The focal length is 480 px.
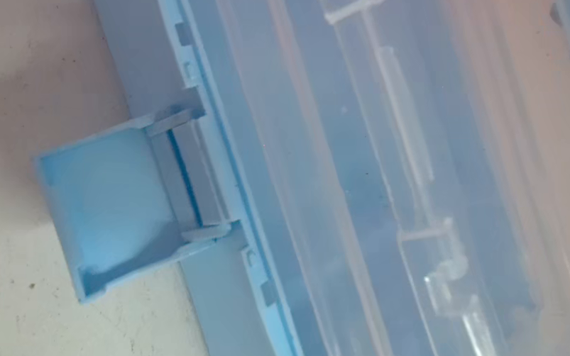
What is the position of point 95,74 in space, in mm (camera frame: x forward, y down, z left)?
(192, -42, 81)

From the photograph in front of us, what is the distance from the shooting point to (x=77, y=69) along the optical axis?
187 mm

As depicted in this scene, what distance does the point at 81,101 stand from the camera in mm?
188

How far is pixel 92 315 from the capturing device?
0.187 metres

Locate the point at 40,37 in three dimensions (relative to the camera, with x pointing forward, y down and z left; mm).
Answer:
(179, -53, 98)

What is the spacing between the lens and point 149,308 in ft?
0.662

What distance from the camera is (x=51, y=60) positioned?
0.182 m

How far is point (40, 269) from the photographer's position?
17.6 centimetres

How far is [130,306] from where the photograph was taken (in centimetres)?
19.7

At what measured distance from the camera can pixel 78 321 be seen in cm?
18.4

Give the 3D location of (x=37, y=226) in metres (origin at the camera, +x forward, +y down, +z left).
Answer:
(0.176, 0.017, 0.094)

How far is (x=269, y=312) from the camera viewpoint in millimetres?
147
